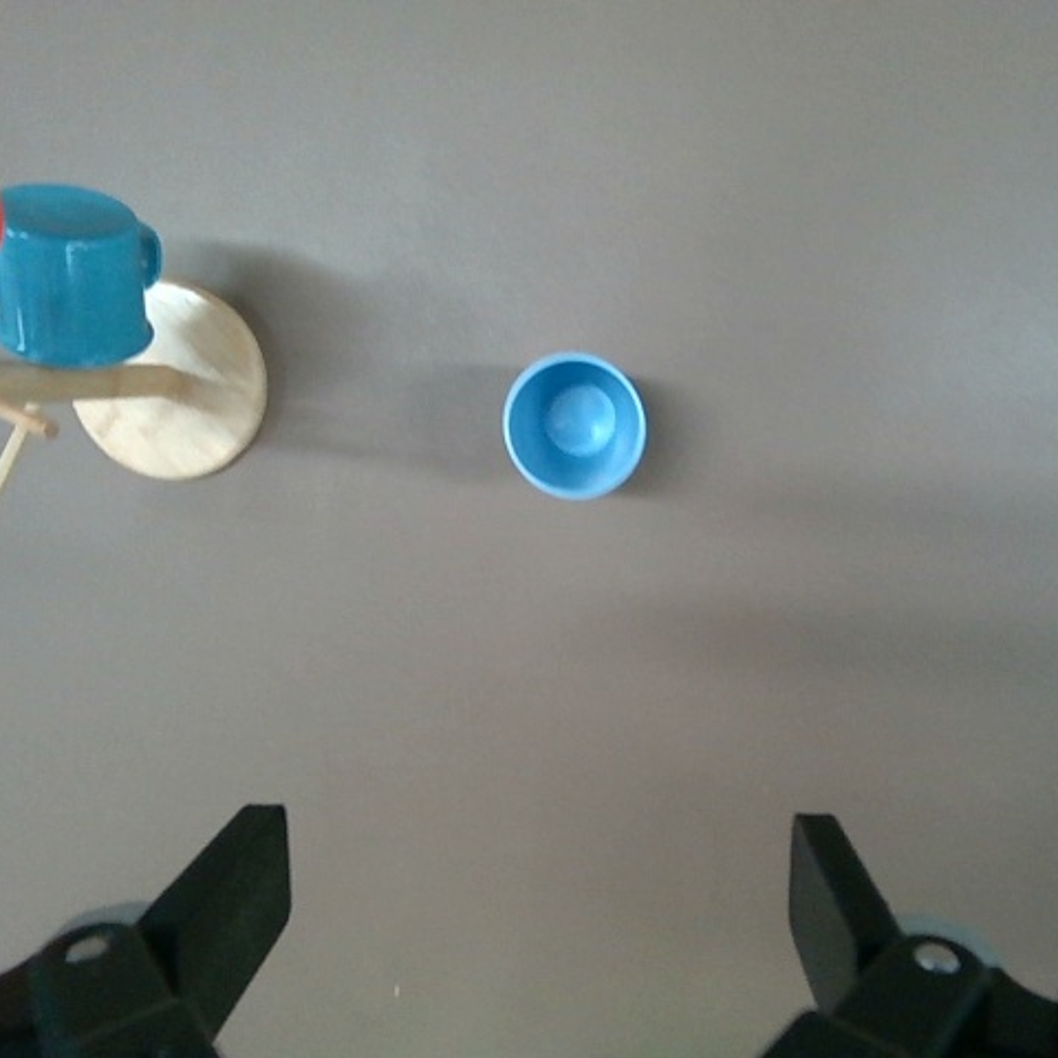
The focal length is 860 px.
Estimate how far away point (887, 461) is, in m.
0.579
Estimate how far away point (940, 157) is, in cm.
54.1
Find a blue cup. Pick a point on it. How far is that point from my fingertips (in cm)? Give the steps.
Where the fingertips would meet: at (541, 861), depth ≈ 16.4 cm
Blue cup: at (76, 263), depth ≈ 40.8 cm
Ahead = object depth − fingertip depth = 40.8 − 16.4 = 24.4 cm
Right of the fingertips ≈ -24.0 cm
Down from the fingertips ≈ -19.5 cm
Total distance = √(ahead² + right² + down²) = √(24.4² + (-24.0)² + (-19.5)²) = 39.4 cm
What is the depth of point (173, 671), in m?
0.614
